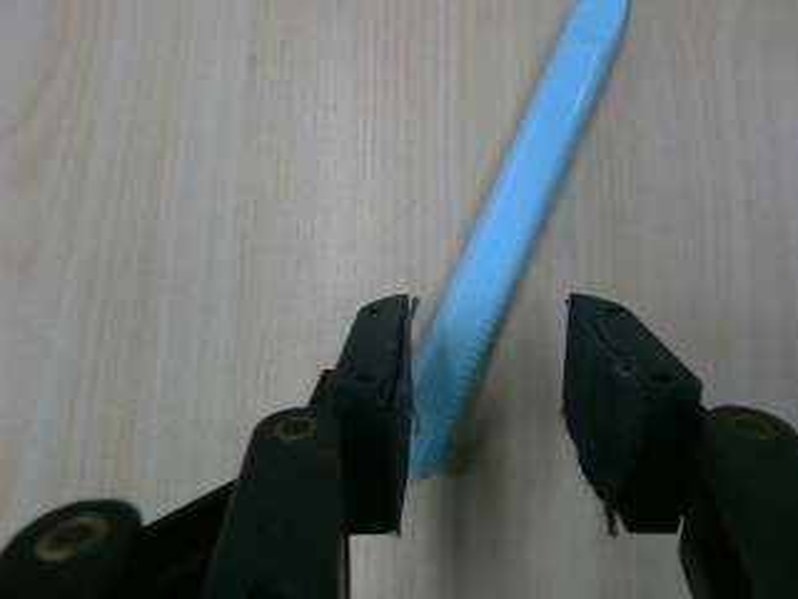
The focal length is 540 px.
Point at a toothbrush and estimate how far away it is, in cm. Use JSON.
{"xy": [517, 235], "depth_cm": 11.8}
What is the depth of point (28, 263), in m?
0.129
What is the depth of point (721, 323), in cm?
11.8
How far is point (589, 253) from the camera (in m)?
0.122
